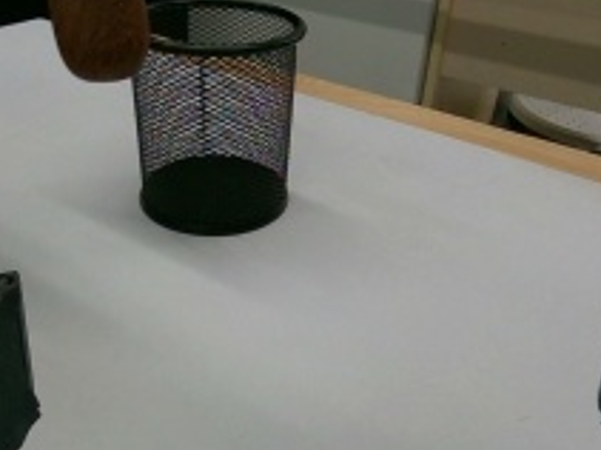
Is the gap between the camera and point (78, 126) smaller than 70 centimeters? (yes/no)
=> yes
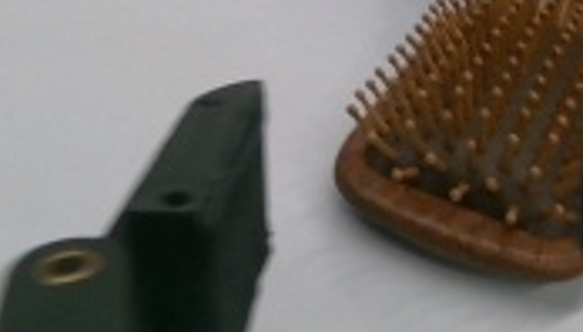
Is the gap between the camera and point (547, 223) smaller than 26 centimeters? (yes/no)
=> yes
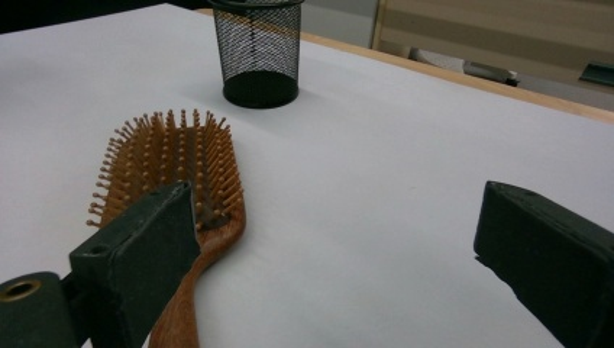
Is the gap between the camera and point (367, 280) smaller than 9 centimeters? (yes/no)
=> no
